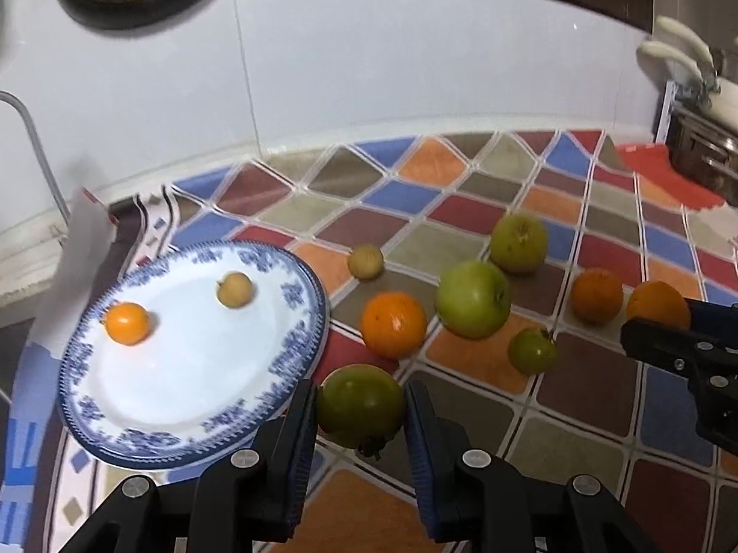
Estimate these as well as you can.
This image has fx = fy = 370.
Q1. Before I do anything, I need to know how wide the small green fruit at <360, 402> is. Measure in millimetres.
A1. 28

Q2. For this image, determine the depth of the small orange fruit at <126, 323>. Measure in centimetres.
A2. 23.3

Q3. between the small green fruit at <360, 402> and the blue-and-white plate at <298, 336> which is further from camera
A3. blue-and-white plate

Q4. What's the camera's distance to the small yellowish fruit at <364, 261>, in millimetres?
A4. 277

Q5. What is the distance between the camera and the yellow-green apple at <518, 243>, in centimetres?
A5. 25.5

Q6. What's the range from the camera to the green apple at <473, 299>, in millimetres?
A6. 211

